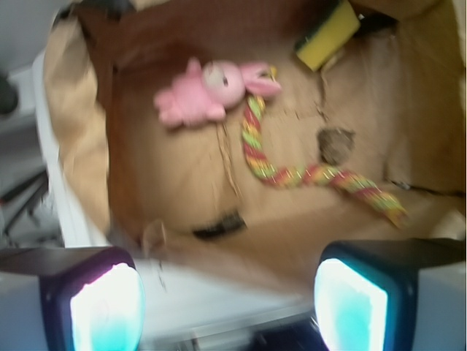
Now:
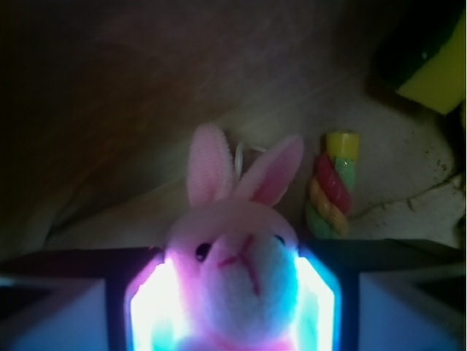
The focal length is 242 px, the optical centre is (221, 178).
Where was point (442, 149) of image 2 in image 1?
[315, 94]
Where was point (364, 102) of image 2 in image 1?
[287, 63]
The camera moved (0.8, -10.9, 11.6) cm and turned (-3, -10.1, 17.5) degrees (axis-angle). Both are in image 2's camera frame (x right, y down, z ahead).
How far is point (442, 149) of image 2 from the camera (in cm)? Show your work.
Match in image 1: (315, 94)
Lens distortion: too large to triangulate
Estimated depth ≈ 8.9 cm
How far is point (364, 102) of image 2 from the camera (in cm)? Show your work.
Match in image 1: (287, 63)
Lens distortion: too large to triangulate
Estimated depth ≈ 8.7 cm
